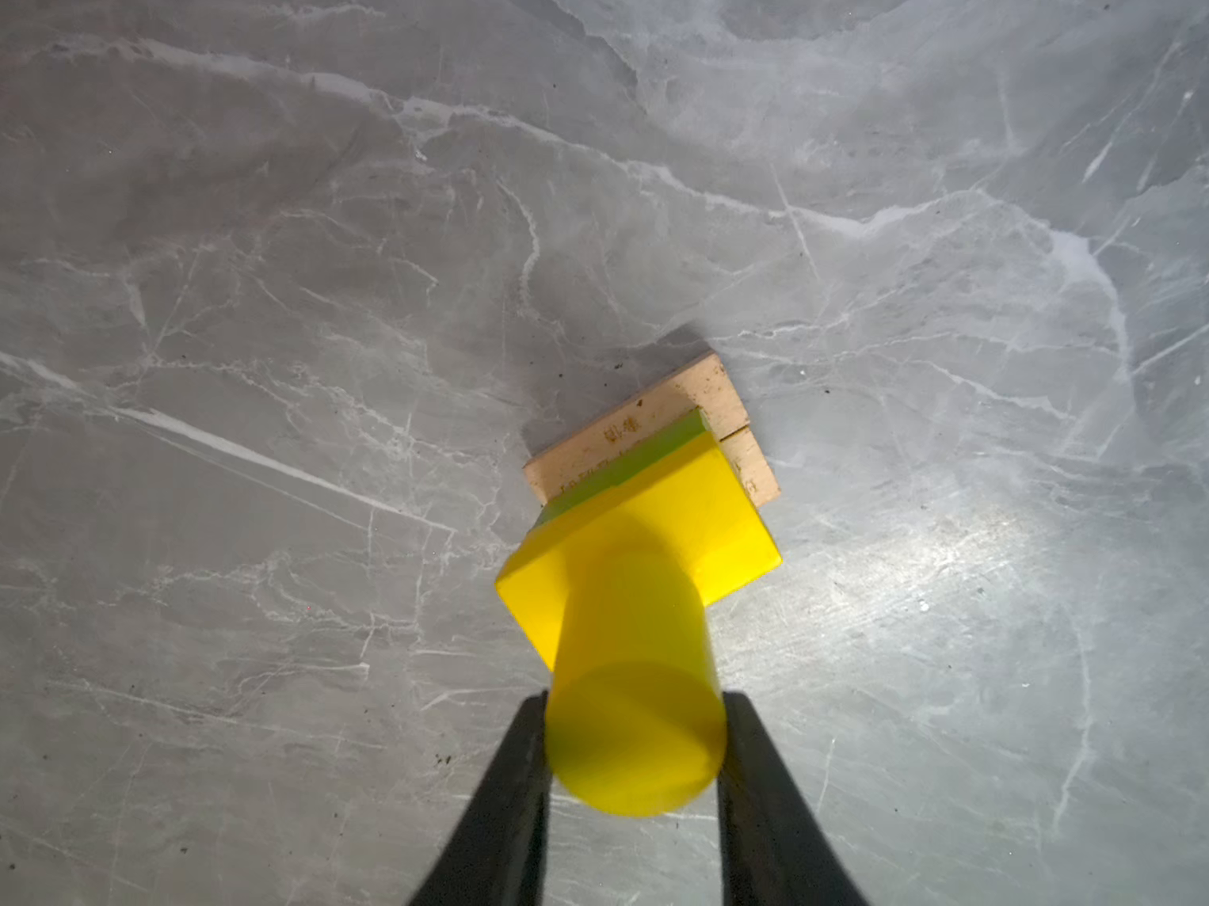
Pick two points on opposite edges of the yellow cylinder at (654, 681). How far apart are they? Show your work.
True span ≈ 2.6 cm
Edge pixels: (552, 681), (716, 681)
Apparent span = 716 - 552 = 164 px
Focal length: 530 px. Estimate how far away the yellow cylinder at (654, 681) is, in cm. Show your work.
Distance from the camera = focal length * true span / apparent span = 530 * 2.6 / 164 = 8.4 cm
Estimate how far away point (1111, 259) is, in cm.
17.0
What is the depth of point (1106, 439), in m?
0.181
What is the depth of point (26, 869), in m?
0.254
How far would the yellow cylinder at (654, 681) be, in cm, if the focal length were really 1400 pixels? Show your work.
Distance from the camera = focal length * true span / apparent span = 1400 * 2.6 / 164 = 22.2 cm
